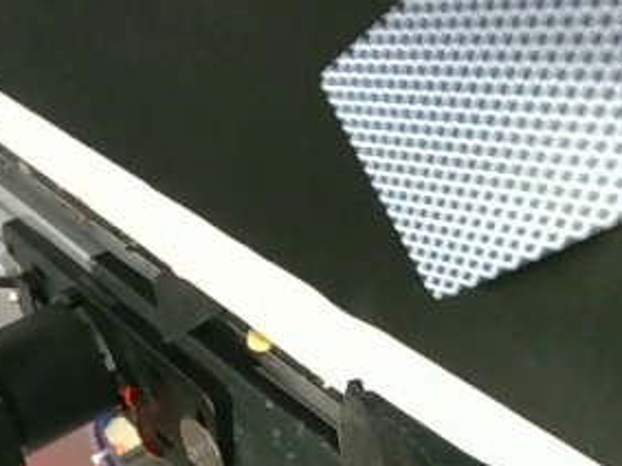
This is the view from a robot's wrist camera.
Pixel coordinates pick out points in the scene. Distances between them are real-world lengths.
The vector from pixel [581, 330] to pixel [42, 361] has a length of 25.7 cm.
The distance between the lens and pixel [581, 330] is 20.6 cm.
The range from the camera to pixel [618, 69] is 17.4 cm.
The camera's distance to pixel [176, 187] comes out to 32.0 cm.
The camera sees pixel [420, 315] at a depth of 24.5 cm.
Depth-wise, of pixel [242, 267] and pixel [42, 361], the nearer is pixel [242, 267].
